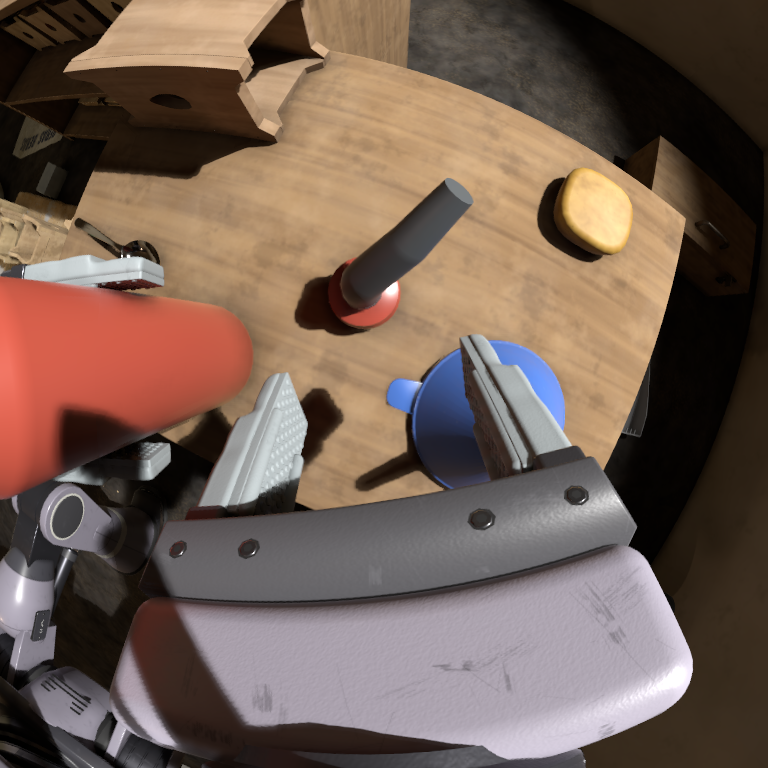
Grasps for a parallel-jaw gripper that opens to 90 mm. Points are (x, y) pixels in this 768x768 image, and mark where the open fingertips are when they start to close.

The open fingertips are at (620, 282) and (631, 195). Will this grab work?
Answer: No

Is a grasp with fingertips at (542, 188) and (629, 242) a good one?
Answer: Yes

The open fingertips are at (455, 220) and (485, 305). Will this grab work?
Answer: No

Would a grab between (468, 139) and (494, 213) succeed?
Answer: No

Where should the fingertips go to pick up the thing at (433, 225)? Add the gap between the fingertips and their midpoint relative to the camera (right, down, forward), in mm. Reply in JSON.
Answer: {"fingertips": [[368, 206], [444, 290]], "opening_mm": 56, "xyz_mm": [11, -65, 167]}

